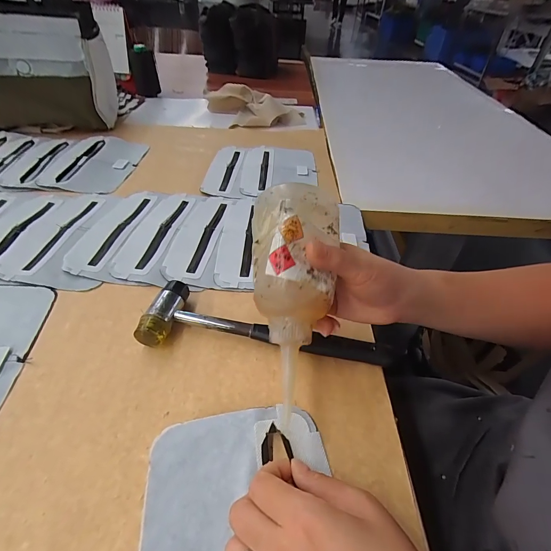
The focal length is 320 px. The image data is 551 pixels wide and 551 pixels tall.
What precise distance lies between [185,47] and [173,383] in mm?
1496

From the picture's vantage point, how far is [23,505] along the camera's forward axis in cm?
21.9

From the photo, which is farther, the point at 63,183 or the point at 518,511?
the point at 63,183

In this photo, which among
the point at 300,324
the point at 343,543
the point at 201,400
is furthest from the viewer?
the point at 201,400

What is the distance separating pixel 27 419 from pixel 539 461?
0.355 m

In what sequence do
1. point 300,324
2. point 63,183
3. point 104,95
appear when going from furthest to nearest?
point 104,95
point 63,183
point 300,324

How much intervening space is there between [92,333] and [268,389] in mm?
185

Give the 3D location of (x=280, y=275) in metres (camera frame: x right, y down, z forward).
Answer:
(0.003, 0.000, 0.215)

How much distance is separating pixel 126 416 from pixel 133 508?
0.217 ft

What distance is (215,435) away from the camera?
9.74 inches

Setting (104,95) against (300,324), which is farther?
(104,95)

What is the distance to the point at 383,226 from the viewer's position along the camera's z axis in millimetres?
511

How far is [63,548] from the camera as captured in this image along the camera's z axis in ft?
0.671

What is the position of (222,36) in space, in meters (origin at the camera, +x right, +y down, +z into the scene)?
(-0.160, -0.722, 0.970)

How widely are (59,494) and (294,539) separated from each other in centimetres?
16.9

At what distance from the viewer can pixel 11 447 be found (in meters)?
0.245

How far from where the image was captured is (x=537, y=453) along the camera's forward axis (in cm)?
18.5

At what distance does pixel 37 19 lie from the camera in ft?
1.746

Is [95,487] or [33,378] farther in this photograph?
[33,378]

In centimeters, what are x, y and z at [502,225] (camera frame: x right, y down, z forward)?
(35.1, -7.7, 49.7)

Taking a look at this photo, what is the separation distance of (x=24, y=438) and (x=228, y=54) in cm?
113.6

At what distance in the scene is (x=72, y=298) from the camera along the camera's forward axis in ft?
1.153

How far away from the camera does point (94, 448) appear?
24.6 centimetres
